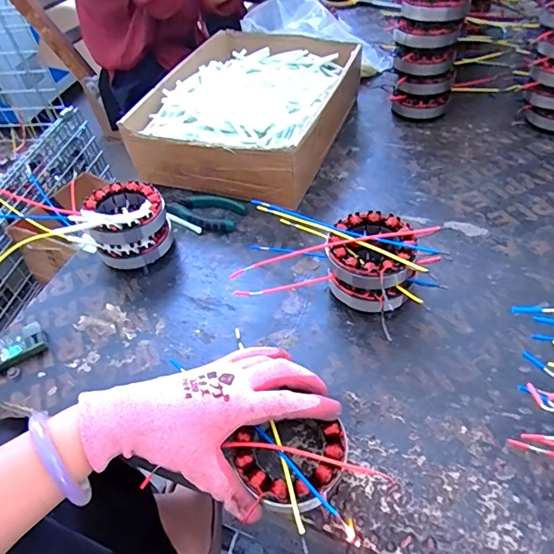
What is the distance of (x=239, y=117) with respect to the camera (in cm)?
56.5

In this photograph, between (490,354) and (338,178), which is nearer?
(490,354)

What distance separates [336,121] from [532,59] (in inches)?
10.69

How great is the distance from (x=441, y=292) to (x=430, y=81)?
1.179 feet

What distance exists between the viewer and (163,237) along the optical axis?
0.516m

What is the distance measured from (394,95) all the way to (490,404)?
48.8 centimetres

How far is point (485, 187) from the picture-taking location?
58.1 cm

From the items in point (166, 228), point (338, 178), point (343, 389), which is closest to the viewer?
point (343, 389)

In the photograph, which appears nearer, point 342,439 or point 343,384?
point 342,439

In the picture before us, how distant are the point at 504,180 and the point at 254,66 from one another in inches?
15.89

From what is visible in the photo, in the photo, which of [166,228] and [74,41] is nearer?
[166,228]

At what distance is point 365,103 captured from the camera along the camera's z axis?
0.747m

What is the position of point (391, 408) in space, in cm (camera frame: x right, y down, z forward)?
(9.7, 11.2, 39.0)

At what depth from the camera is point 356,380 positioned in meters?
0.412

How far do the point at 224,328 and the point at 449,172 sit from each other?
1.212 feet

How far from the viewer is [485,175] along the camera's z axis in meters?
0.599

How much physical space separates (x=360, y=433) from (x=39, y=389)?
300 mm

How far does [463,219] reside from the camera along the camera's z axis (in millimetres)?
545

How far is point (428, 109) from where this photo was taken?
70.3 centimetres

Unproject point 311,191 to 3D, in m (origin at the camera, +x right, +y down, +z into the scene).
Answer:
(0.045, -0.111, 0.600)

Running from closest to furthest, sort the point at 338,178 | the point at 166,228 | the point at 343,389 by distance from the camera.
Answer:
the point at 343,389 < the point at 166,228 < the point at 338,178

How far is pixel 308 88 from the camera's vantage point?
637 mm

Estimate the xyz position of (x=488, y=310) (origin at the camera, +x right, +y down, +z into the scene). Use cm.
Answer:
(20.9, 3.4, 45.2)
